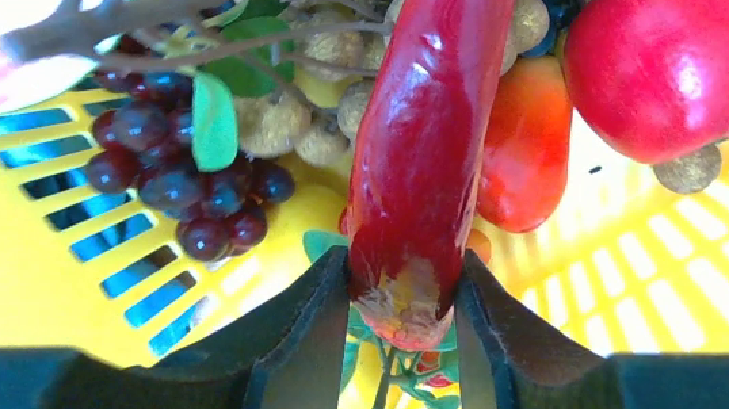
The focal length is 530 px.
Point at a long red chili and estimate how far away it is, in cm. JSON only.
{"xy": [430, 88], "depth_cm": 10.1}
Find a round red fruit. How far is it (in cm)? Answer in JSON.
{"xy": [678, 48], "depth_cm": 17.4}
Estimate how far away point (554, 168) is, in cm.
22.0
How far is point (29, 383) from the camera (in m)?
0.03
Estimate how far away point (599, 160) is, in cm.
25.8
